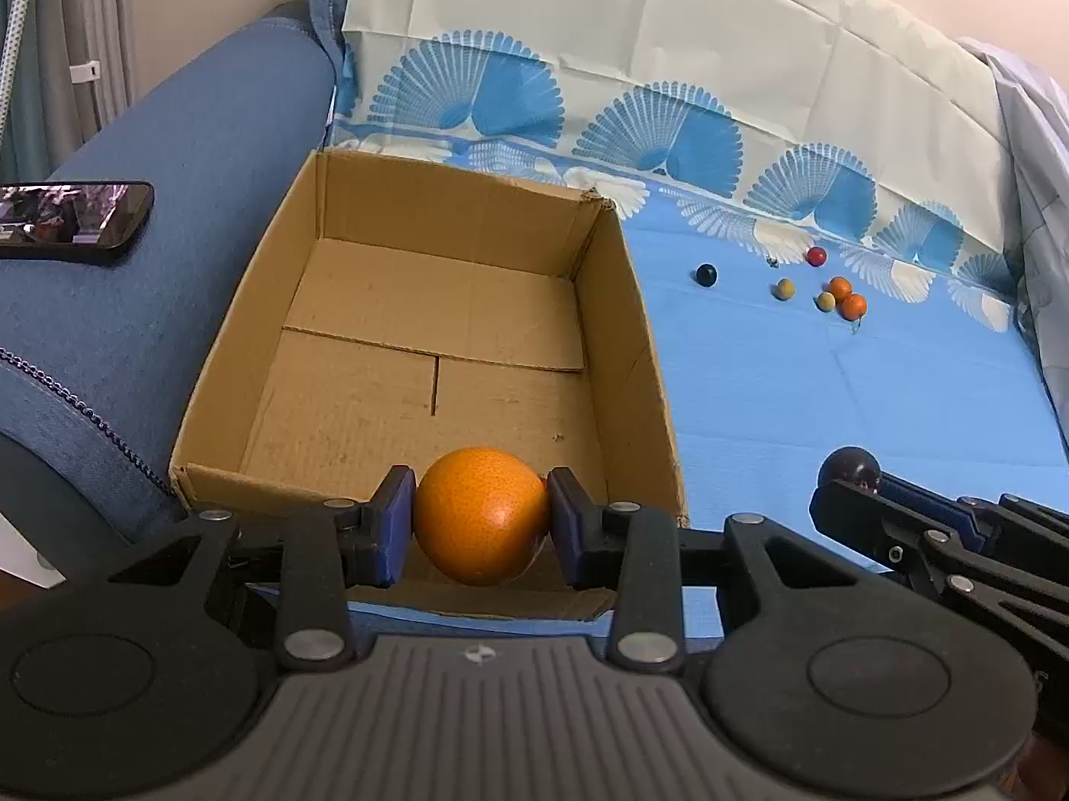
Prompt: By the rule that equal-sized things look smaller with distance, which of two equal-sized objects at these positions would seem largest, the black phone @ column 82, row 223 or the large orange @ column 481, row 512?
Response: the large orange

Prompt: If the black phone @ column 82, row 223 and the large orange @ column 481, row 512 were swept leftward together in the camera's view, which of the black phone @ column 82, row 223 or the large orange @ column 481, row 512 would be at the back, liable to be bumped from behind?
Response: the large orange

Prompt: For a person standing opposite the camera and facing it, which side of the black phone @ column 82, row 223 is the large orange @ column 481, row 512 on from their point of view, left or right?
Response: left

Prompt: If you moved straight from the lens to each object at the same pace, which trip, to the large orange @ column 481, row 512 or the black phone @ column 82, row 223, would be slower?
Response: the black phone

